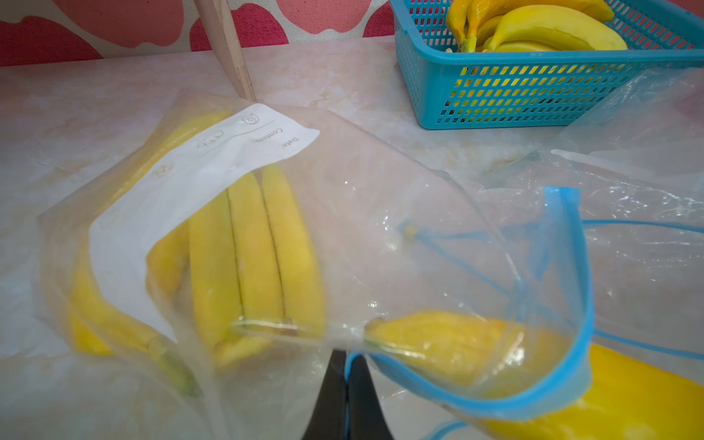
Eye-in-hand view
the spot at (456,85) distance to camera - 26.8 centimeters
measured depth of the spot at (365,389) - 7.0 centimeters
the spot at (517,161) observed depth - 30.5 centimeters
